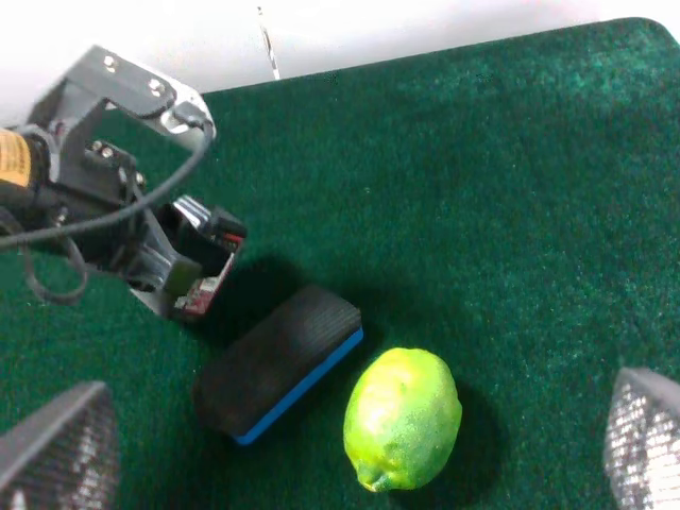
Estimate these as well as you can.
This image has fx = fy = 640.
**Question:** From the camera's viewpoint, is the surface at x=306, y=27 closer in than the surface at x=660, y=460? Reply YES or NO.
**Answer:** NO

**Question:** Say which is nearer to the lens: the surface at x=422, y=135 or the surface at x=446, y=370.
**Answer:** The surface at x=446, y=370

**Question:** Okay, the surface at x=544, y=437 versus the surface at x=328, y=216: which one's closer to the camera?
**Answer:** The surface at x=544, y=437

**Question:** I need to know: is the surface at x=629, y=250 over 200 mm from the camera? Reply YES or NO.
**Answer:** YES

